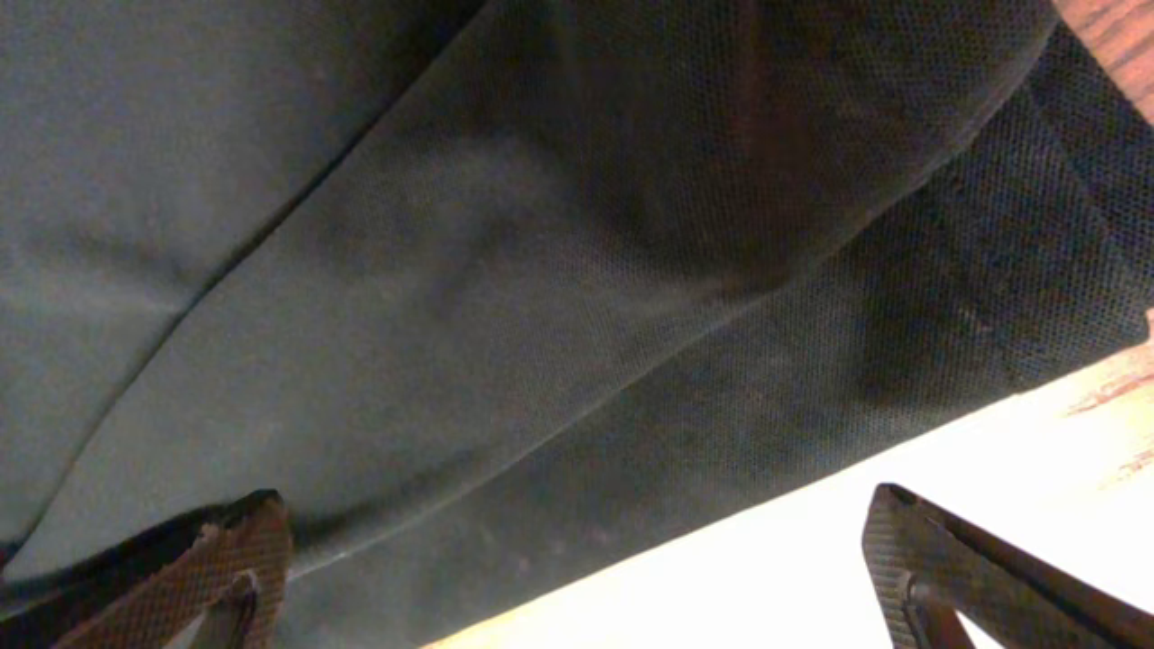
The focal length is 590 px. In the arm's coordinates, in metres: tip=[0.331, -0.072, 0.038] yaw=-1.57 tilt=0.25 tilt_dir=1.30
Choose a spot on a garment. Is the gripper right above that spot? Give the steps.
Garment: at (511, 273)
Going straight down, the gripper lands at: (623, 394)
Gap right in the picture ≈ -0.028 m
Gap up in the picture ≈ 0.028 m
Picture right, in the arm's axes = (cos(yaw), sin(yaw)) = (cos(-1.57), sin(-1.57)) = (0.001, -1.000)
Picture up, in the arm's axes = (-sin(yaw), cos(yaw)) = (1.000, 0.001)
Move = gap right × picture right + gap up × picture up = -0.028 × (0.001, -1.000) + 0.028 × (1.000, 0.001) = (0.028, 0.028) m
New position = tip + move = (0.331, -0.072) + (0.028, 0.028) = (0.359, -0.044) m
Length of the move = √(0.028² + 0.028²) = 0.040 m
Lined up (within 0.02 m)? 0.040 ≥ 0.02, so no
